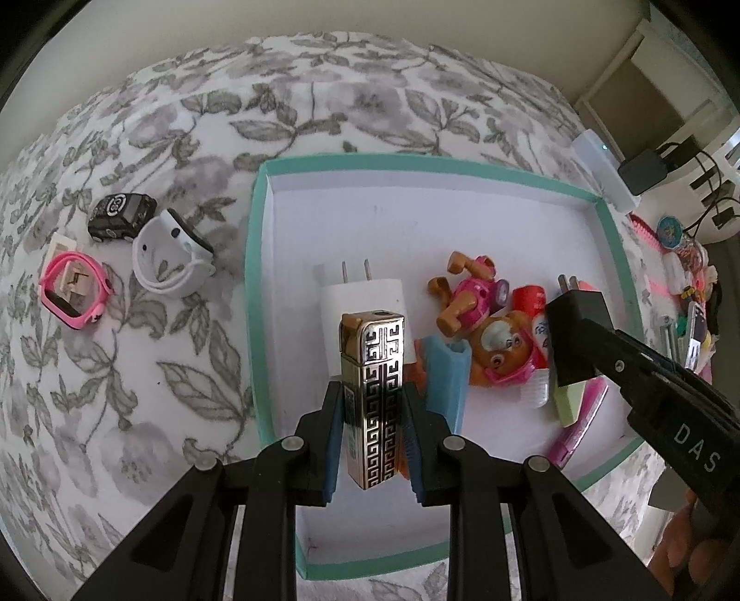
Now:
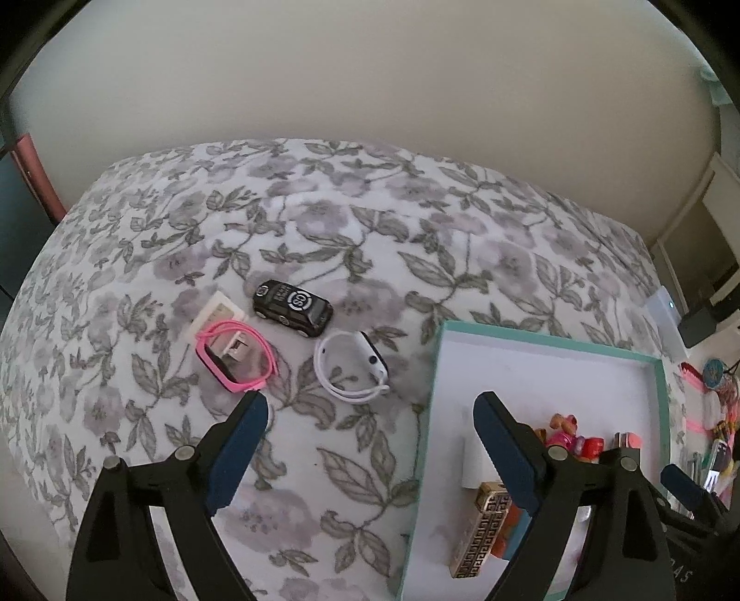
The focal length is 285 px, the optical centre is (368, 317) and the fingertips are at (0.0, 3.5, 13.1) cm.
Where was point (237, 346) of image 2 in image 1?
[77, 279]
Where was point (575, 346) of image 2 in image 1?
[470, 169]
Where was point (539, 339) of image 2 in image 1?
[407, 161]
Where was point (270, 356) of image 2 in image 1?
[98, 275]
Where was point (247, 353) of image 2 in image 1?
[90, 283]
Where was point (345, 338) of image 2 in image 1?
[156, 223]
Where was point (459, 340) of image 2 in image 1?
[294, 185]
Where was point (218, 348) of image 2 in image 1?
[58, 289]
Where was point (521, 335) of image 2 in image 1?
[383, 160]
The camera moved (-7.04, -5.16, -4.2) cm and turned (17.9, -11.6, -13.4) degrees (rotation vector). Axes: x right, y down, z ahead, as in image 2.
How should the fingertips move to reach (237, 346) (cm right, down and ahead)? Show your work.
In image 1: (77, 279)
Lens distortion: too large to triangulate
Depth ≈ 21.2 cm
Right of the camera ≈ -10.6 cm
Down from the camera ≈ 2.3 cm
From the fingertips = (right, down, depth) − fingertips = (-10.6, 2.3, 21.2) − (0.0, 3.5, 13.1) = (-10.6, -1.2, 8.1) cm
Between the fingers? no
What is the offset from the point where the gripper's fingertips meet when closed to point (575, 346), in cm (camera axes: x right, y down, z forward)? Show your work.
In image 1: (470, 169)
Lens distortion: too large to triangulate
Depth ≈ 20.8 cm
Right of the camera ≈ 18.8 cm
Down from the camera ≈ 2.6 cm
From the fingertips = (right, down, depth) − fingertips = (18.8, 2.6, 20.8) − (0.0, 3.5, 13.1) = (18.8, -0.9, 7.7) cm
Between the fingers? no
